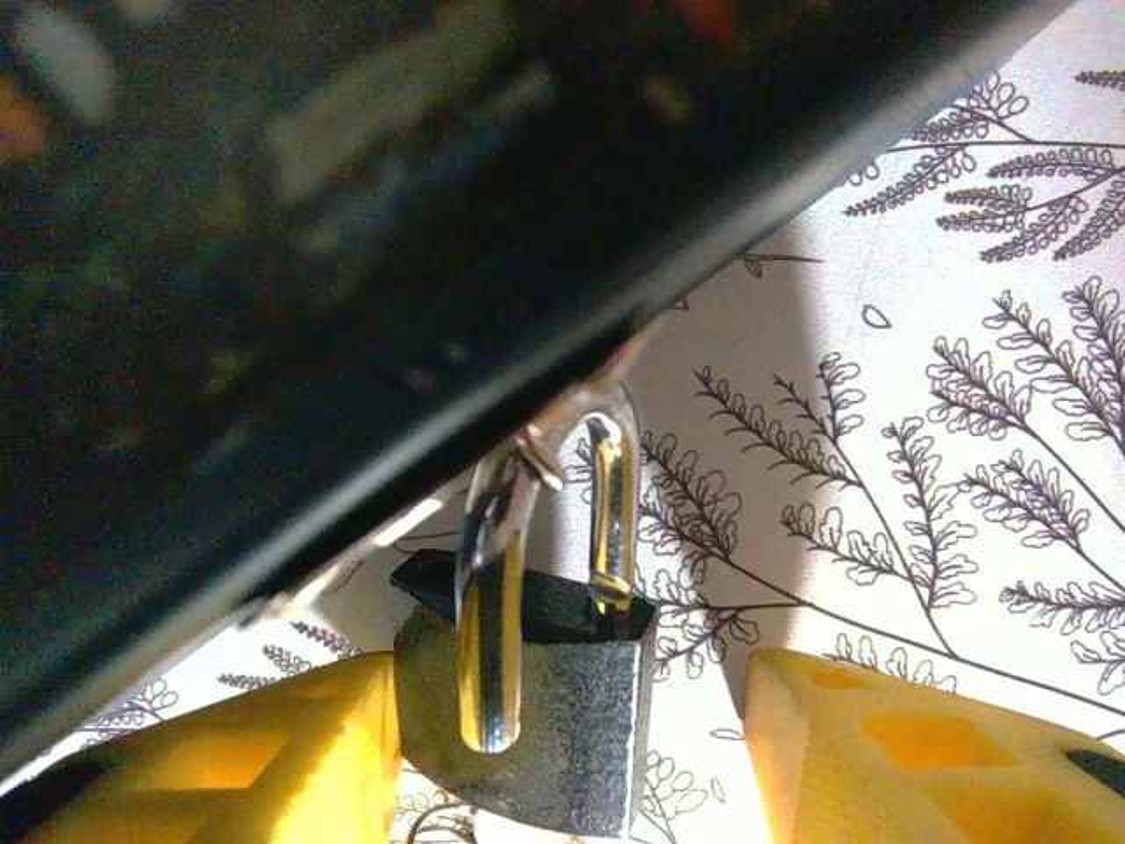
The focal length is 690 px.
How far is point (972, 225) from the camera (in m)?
0.091
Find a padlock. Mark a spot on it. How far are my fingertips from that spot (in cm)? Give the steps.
Where the fingertips would meet: pixel (576, 683), depth ≈ 9.3 cm
Padlock: pixel (521, 669), depth ≈ 8.0 cm
Ahead = object depth - fingertip depth = 8.0 - 9.3 = -1.3 cm
Right of the fingertips ≈ -0.7 cm
Down from the fingertips ≈ -0.7 cm
Total distance = √(ahead² + right² + down²) = √((-1.3)² + (-0.7)² + (-0.7)²) = 1.6 cm
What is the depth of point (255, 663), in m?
0.098
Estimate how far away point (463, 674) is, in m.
0.077
